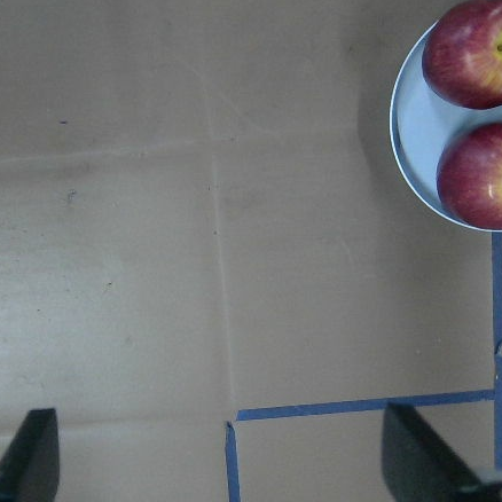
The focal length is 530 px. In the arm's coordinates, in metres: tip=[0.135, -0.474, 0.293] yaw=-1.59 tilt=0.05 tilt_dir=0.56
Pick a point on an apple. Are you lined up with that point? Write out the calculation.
Apple: pixel (481, 54)
Where the gripper would land: (204, 273)
Error right in the picture ≈ 0.190 m
Error up in the picture ≈ 0.159 m
Picture right, in the arm's axes = (cos(yaw), sin(yaw)) = (cos(-1.59), sin(-1.59)) = (-0.019, -1.000)
Picture up, in the arm's axes = (-sin(yaw), cos(yaw)) = (1.000, -0.019)
Move = error right · picture right + error up · picture up = 0.190 · (-0.019, -1.000) + 0.159 · (1.000, -0.019) = (0.155, -0.193) m
Goal = tip + move = (0.135, -0.474) + (0.155, -0.193) = (0.290, -0.667) m
Length of the move = √(0.155² + (-0.193)²) = 0.248 m
Lined up (within 0.02 m)? 0.248 ≥ 0.02, so no
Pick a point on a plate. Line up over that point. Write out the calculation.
Plate: pixel (425, 123)
Where the gripper would land: (204, 273)
Error right in the picture ≈ 0.181 m
Error up in the picture ≈ 0.121 m
Picture right, in the arm's axes = (cos(yaw), sin(yaw)) = (cos(-1.59), sin(-1.59)) = (-0.019, -1.000)
Picture up, in the arm's axes = (-sin(yaw), cos(yaw)) = (1.000, -0.019)
Move = error right · picture right + error up · picture up = 0.181 · (-0.019, -1.000) + 0.121 · (1.000, -0.019) = (0.118, -0.183) m
Goal = tip + move = (0.135, -0.474) + (0.118, -0.183) = (0.253, -0.657) m
Length of the move = √(0.118² + (-0.183)²) = 0.218 m
Lined up already (within 0.02 m)? 0.218 ≥ 0.02, so no
